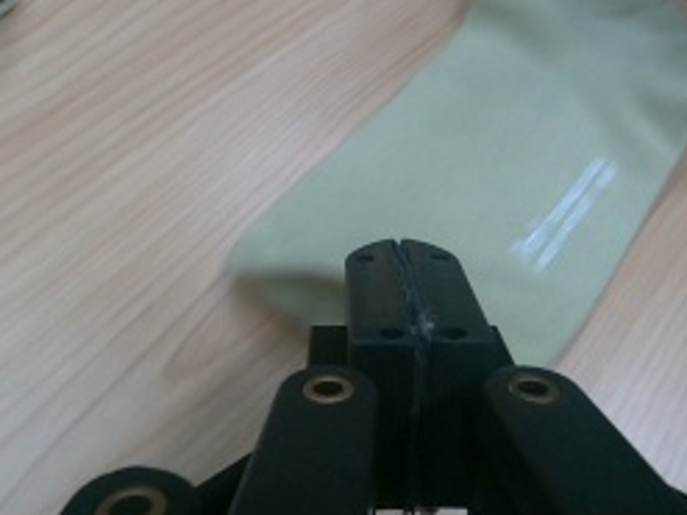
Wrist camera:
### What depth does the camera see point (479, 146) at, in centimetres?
About 17.5 cm.

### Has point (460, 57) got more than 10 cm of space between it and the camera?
Yes.

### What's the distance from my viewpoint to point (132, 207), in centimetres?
About 15.4 cm.

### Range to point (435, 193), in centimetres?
About 16.5 cm.

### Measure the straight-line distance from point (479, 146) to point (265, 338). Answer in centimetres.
About 8.4 cm.

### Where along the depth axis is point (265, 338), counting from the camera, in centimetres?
About 14.0 cm.

